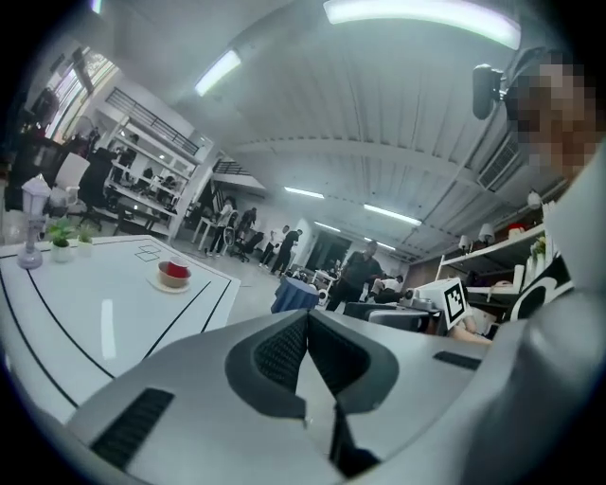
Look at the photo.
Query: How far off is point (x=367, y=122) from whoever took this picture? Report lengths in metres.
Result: 1.46m.
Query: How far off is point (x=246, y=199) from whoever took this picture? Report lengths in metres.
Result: 5.66m.
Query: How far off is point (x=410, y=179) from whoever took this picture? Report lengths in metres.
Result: 1.98m.
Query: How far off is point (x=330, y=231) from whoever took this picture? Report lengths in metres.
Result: 5.12m.
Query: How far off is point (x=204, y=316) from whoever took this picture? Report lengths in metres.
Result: 0.33m.
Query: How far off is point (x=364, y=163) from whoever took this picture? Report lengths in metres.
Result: 2.20m.
